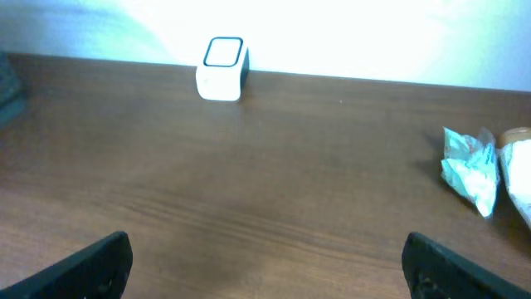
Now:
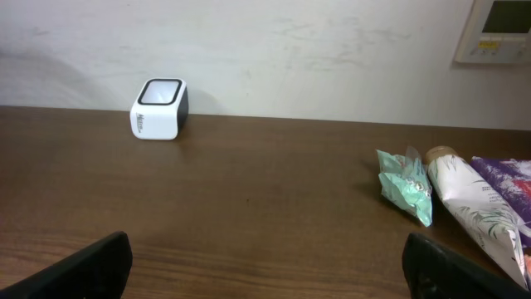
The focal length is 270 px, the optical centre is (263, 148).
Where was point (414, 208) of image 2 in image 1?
[474, 197]
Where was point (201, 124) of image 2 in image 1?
[261, 83]
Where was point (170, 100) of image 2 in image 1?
[233, 62]
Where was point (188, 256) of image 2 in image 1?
[255, 220]
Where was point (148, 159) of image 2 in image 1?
[214, 122]
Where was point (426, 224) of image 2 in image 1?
[484, 214]
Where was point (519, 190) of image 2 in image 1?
out of view
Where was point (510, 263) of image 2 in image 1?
out of view
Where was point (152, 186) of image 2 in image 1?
[220, 150]
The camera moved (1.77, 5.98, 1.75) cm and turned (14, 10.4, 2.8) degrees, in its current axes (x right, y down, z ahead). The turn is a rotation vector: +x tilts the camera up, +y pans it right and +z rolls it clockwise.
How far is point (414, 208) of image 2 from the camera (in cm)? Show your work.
Match in image 1: (474, 197)
Lens distortion: small
Without the rotation = (474, 197) rotated by (-14, -10.4, -2.8) degrees = (418, 250)
Disparity in y = 250 - 208 = 42 px
Pixels from centre = 250 - 148 = 102 px
Depth = (focal length * move down - pixels from centre * move ahead) / disparity = (270 * 5.98 - 102 * 1.75) / 42 = (1614.6 - 178.5) / 42 = 1436.1 / 42 = 34.2 cm
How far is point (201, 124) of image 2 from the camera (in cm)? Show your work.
Match in image 1: (261, 83)
Lens distortion: small
Without the rotation = (261, 83) rotated by (-14, -10.4, -2.8) degrees = (210, 151)
Disparity in y = 151 - 124 = 27 px
Pixels from centre = 151 - 148 = 3 px
Depth = (focal length * move down - pixels from centre * move ahead) / disparity = (270 * 5.98 - 3 * 1.75) / 27 = (1614.6 - 5.25) / 27 = 1609.35 / 27 = 59.6 cm
